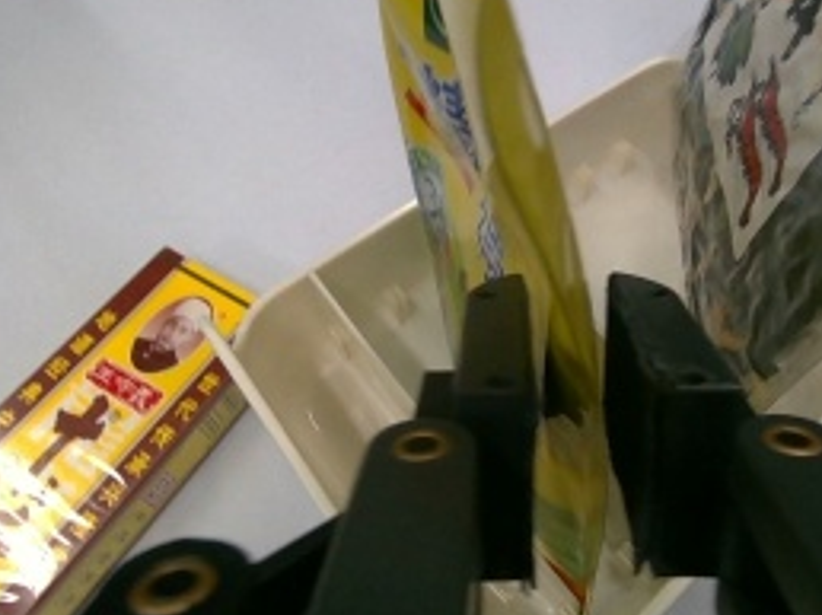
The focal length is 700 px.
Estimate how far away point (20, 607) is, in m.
0.20
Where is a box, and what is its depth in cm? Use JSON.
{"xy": [33, 505], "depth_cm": 21.0}
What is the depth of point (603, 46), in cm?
37.4
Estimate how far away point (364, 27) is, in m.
0.37
